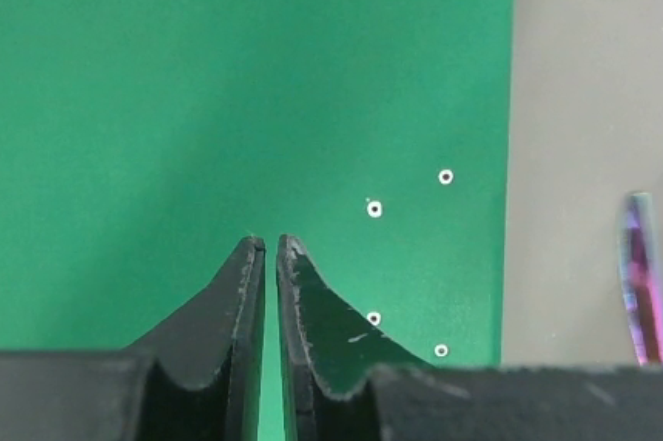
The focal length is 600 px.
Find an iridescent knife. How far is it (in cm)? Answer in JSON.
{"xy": [639, 259], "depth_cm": 35.9}
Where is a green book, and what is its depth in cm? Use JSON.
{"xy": [145, 93], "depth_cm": 27.9}
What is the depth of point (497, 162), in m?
0.266
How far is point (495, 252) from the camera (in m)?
0.272
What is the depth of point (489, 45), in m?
0.259
